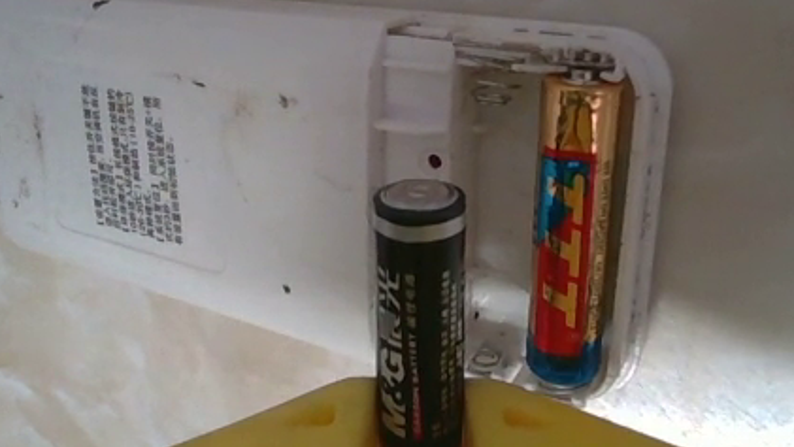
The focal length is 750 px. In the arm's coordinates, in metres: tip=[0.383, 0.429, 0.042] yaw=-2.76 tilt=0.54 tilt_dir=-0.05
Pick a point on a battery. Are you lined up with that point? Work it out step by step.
Battery: pixel (417, 317)
Spot straight below the gripper: (422, 414)
Gap right in the picture ≈ 0.004 m
Gap up in the picture ≈ 0.018 m
Picture right, in the arm's axes = (cos(yaw), sin(yaw)) = (cos(-2.76), sin(-2.76)) = (-0.928, -0.372)
Picture up, in the arm's axes = (-sin(yaw), cos(yaw)) = (0.372, -0.928)
Move = gap right * picture right + gap up * picture up = 0.004 * (-0.928, -0.372) + 0.018 * (0.372, -0.928) = (0.003, -0.018) m
Target = tip + move = (0.383, 0.429) + (0.003, -0.018) = (0.386, 0.411) m
Length of the move = sqrt(0.003^2 + (-0.018)^2) = 0.018 m
Lined up (within 0.02 m)? 0.018 < 0.02, so yes
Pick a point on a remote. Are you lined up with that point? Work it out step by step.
Remote: pixel (191, 168)
Spot straight below the gripper: (422, 414)
Gap right in the picture ≈ -0.046 m
Gap up in the picture ≈ 0.023 m
Picture right, in the arm's axes = (cos(yaw), sin(yaw)) = (cos(-2.76), sin(-2.76)) = (-0.928, -0.372)
Picture up, in the arm's axes = (-sin(yaw), cos(yaw)) = (0.372, -0.928)
Move = gap right * picture right + gap up * picture up = -0.046 * (-0.928, -0.372) + 0.023 * (0.372, -0.928) = (0.051, -0.004) m
Target = tip + move = (0.383, 0.429) + (0.051, -0.004) = (0.434, 0.425) m
Length of the move = sqrt(0.051^2 + (-0.004)^2) = 0.051 m
Lined up (within 0.02 m)? 0.051 >= 0.02, so no
